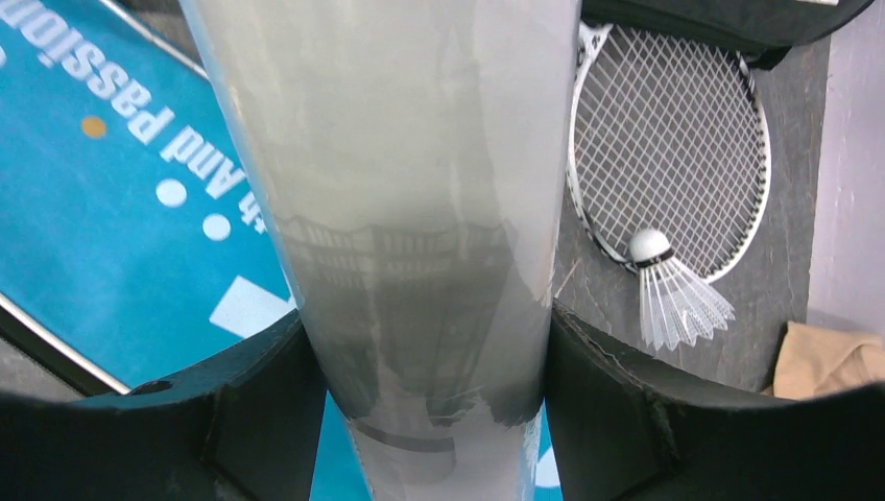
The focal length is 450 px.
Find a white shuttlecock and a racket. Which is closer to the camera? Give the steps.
White shuttlecock: at (684, 308), depth ≈ 30.5 cm
Racket: at (668, 138), depth ≈ 34.4 cm
Comparison: 30.5 < 34.4
Closer: white shuttlecock
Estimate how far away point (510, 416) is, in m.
0.116
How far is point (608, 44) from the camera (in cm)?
30.0
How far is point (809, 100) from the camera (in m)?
0.417
